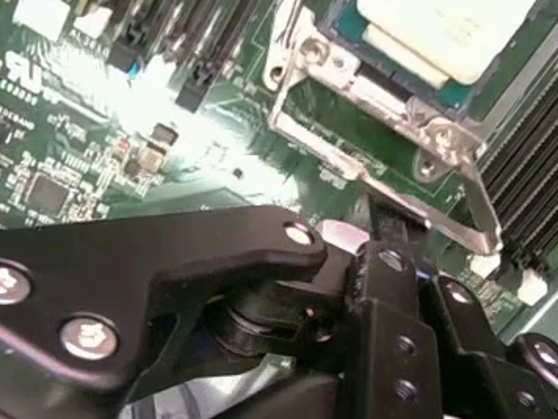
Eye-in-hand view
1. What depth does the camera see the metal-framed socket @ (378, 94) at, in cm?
Approx. 19.0 centimetres
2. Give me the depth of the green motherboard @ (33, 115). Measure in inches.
Approx. 8.1 inches
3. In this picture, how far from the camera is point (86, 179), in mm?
Approx. 213 millimetres
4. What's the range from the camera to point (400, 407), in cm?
Approx. 7.5 centimetres
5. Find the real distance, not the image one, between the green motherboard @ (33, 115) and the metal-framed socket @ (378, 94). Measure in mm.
Approx. 108 millimetres
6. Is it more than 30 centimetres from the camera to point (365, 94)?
No
